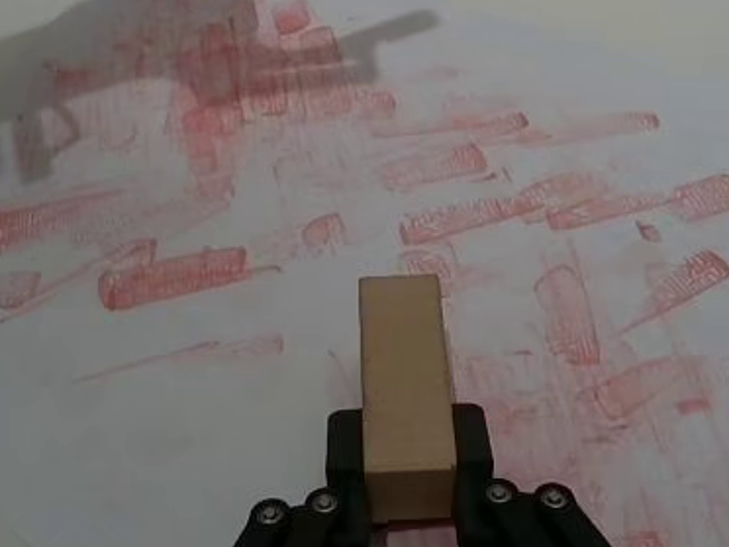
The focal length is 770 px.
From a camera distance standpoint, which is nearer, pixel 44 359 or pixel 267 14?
pixel 44 359

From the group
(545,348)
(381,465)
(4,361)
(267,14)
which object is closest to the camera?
(381,465)

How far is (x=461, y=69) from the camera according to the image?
249 millimetres

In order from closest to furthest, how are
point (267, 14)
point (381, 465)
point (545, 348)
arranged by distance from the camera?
point (381, 465) < point (545, 348) < point (267, 14)

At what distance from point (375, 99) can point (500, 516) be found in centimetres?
14.7

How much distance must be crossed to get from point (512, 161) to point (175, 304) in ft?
0.348

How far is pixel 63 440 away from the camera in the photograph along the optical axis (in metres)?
0.202

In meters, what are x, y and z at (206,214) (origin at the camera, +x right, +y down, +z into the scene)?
(-0.048, -0.018, 0.236)

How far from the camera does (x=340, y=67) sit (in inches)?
10.15

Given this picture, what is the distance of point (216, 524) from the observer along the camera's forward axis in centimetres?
18.4

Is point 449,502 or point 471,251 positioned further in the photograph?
point 471,251

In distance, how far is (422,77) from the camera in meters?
0.250

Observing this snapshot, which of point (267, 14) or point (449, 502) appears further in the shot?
point (267, 14)

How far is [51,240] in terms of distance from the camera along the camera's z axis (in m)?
0.239

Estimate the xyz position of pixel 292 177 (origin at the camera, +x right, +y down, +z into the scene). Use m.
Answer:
(-0.022, -0.030, 0.238)

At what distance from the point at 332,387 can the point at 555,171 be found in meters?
0.090

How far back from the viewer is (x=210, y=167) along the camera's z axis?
0.805 ft

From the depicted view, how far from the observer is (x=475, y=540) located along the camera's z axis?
0.149 meters

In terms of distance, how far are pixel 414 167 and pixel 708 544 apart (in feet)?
0.415

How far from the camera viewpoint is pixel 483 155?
230mm

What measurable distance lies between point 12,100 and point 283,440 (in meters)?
0.169

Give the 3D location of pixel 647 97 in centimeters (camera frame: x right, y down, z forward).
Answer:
(8.6, -5.4, 23.0)

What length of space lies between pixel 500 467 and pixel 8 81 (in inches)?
8.78
